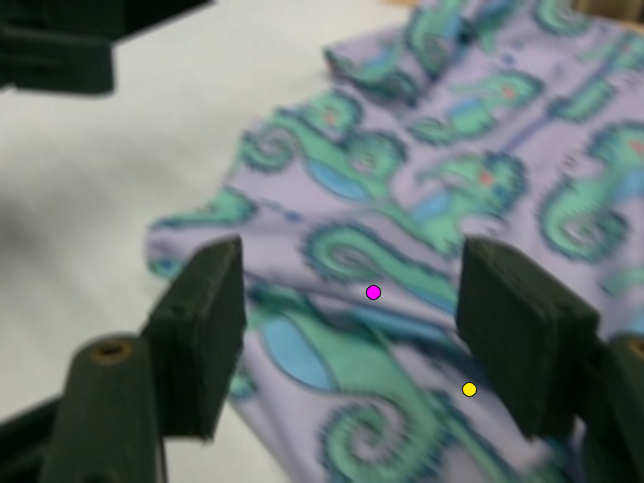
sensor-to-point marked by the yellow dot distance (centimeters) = 16.3
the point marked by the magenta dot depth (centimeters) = 19.0
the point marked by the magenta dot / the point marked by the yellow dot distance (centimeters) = 5.4
